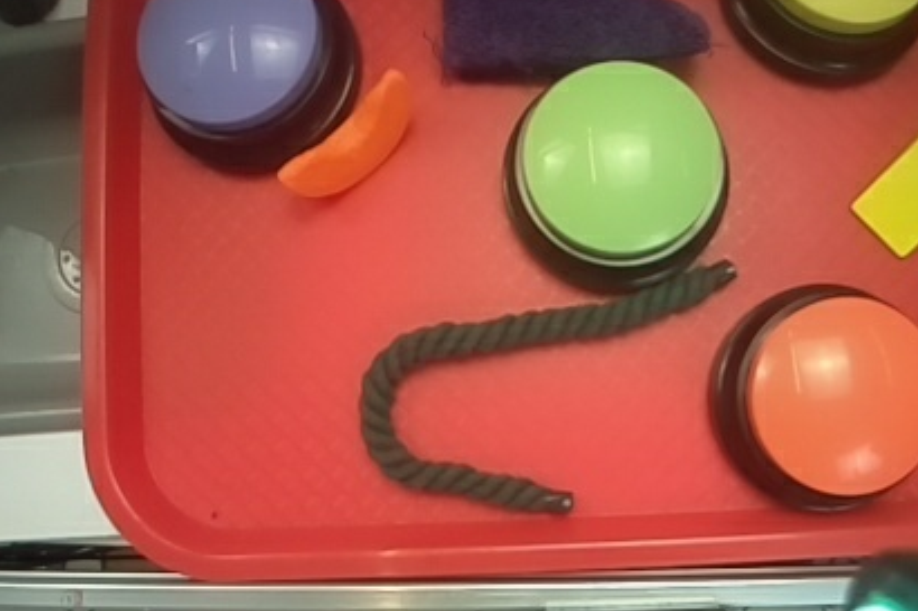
the green button, width
Answer:
8.3 cm
What is the Euclidean distance between the green button near [621, 164] and the red tray near [182, 497]?
Answer:
21.7 cm
Tell me the distance between the camera and the green button.
Answer:
26.9 cm
